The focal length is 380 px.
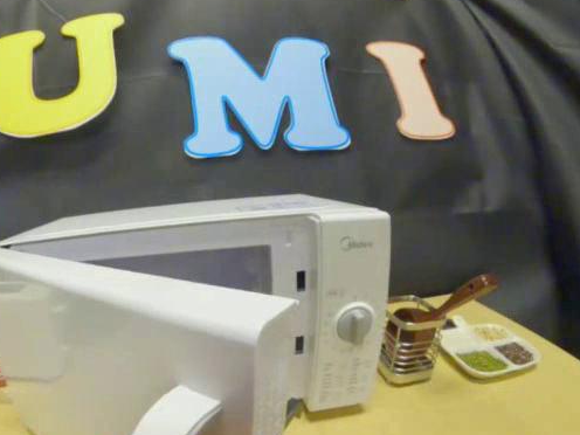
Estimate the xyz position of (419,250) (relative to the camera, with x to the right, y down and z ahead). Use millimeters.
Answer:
(323, 76, 883)

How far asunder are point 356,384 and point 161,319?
1.200 ft

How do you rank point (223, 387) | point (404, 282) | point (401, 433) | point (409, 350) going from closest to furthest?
1. point (223, 387)
2. point (401, 433)
3. point (409, 350)
4. point (404, 282)

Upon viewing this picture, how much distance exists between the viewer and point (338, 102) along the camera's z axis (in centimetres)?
83.9

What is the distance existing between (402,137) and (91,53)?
0.732m

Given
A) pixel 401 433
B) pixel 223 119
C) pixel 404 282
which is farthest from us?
pixel 404 282

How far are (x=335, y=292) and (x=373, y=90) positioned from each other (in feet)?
2.215

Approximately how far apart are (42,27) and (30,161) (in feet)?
1.280

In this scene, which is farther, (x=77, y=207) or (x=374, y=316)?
(x=77, y=207)

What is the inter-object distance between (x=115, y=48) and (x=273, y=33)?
0.360 metres

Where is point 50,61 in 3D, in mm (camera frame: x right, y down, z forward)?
(-469, -421, 637)

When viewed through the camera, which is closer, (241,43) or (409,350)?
(409,350)

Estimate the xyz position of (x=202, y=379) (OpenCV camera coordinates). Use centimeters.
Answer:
(-2.8, 6.5, 11.8)

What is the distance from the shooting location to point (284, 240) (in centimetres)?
39.0

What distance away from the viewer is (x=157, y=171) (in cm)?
72.2

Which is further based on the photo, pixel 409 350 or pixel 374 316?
pixel 409 350

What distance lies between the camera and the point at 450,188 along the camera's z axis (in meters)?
0.919

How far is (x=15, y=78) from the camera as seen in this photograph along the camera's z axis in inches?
23.63

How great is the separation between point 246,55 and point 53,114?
44.2cm

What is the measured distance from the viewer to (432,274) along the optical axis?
89.5 centimetres

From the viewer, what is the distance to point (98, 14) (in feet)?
2.202

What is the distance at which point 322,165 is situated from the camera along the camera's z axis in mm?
829

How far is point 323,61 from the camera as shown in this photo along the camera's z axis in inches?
32.76
